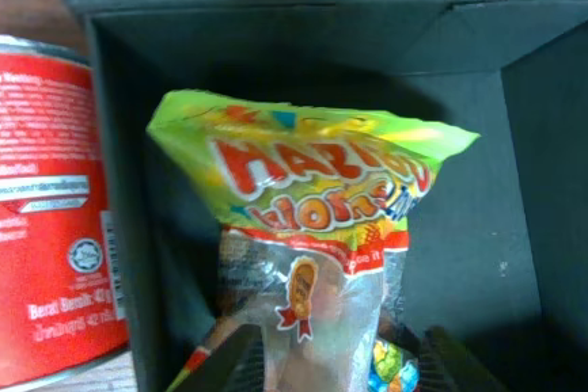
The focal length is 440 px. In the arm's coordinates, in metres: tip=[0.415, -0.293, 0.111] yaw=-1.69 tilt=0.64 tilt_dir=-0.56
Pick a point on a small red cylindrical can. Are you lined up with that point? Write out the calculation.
Small red cylindrical can: at (14, 299)
Where the gripper would land if lowered straight down: (291, 314)
Offset right in the image: about -0.078 m
Offset up in the image: about 0.006 m
Image right, in the arm's axes = (cos(yaw), sin(yaw)) = (cos(-1.69), sin(-1.69)) = (-0.119, -0.993)
Image up, in the arm's axes = (-sin(yaw), cos(yaw)) = (0.993, -0.119)
Move = offset right * image right + offset up * image up = -0.078 * (-0.119, -0.993) + 0.006 * (0.993, -0.119) = (0.015, 0.077) m
Target = tip + move = (0.415, -0.293) + (0.015, 0.077) = (0.430, -0.216) m
Length of the move = sqrt(0.015^2 + 0.077^2) = 0.078 m
Lined up (within 0.02 m)? 0.078 >= 0.02, so no
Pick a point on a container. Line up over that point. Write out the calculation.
Container: at (461, 35)
Where the gripper would land if lowered straight down: (291, 314)
Offset right in the image: about 0.073 m
Offset up in the image: about 0.109 m
Image right, in the arm's axes = (cos(yaw), sin(yaw)) = (cos(-1.69), sin(-1.69)) = (-0.119, -0.993)
Image up, in the arm's axes = (-sin(yaw), cos(yaw)) = (0.993, -0.119)
Move = offset right * image right + offset up * image up = 0.073 * (-0.119, -0.993) + 0.109 * (0.993, -0.119) = (0.100, -0.085) m
Target = tip + move = (0.415, -0.293) + (0.100, -0.085) = (0.515, -0.378) m
Length of the move = sqrt(0.100^2 + (-0.085)^2) = 0.131 m
Already lined up (within 0.02 m)? 0.131 >= 0.02, so no
